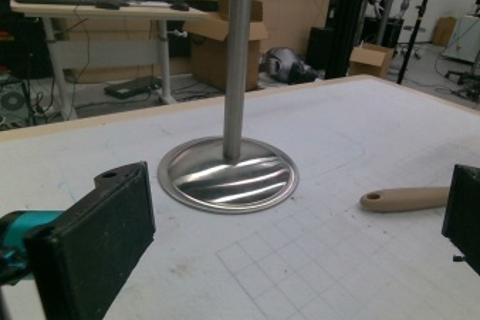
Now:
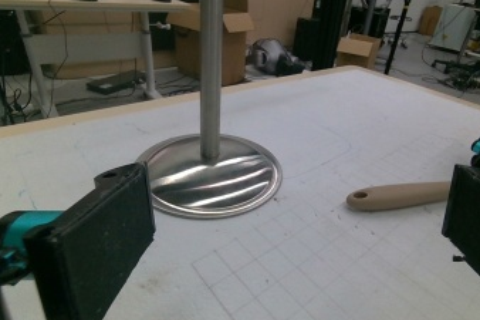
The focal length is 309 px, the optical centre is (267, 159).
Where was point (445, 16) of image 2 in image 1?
[459, 27]
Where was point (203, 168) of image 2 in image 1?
[225, 167]
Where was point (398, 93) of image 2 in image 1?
[411, 102]
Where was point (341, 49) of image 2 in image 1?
[354, 58]
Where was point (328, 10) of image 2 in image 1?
[342, 20]
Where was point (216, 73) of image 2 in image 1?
[241, 79]
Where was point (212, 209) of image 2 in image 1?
[234, 205]
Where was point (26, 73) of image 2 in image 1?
[49, 77]
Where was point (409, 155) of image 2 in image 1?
[421, 161]
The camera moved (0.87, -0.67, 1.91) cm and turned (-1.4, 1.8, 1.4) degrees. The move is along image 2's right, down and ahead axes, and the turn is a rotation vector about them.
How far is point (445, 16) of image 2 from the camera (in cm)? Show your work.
Same point in image 1: (459, 27)
Lens distortion: small
With the camera's turn undone = (459, 27) rotated by (1.4, -1.8, -1.4) degrees = (444, 16)
Parallax in x = 444 − 445 = -1 px, too small to triangulate
Estimated depth ≈ 371.1 cm
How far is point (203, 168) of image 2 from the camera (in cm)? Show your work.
Same point in image 1: (225, 167)
Lens distortion: small
With the camera's turn undone = (225, 167) rotated by (1.4, -1.8, -1.4) degrees = (215, 161)
Parallax in x = 215 − 203 = 12 px
Pixels from centre = 215 − 267 = -52 px
Depth = (focal length × move right − pixels from centre × move ahead) ÷ parallax = (309 × 0.87 − (-52) × 1.91) ÷ 12 = (268.83 − (-99.32)) ÷ 12 = 368.15 ÷ 12 = 30.7 cm
